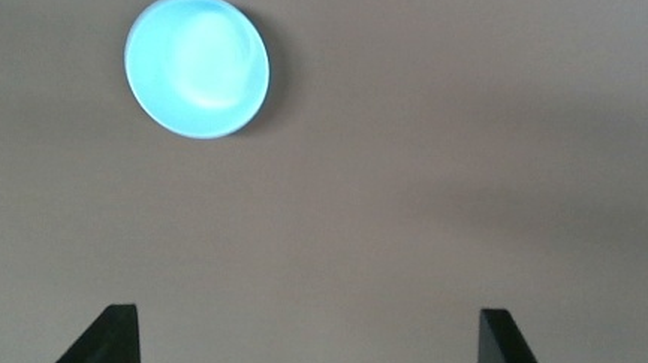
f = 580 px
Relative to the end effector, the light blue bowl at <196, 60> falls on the left.
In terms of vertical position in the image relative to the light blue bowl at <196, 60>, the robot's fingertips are further down.
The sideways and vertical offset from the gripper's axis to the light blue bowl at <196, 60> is 0.125 m to the left and 0.064 m up.
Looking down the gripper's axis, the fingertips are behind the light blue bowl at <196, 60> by 0.364 m.
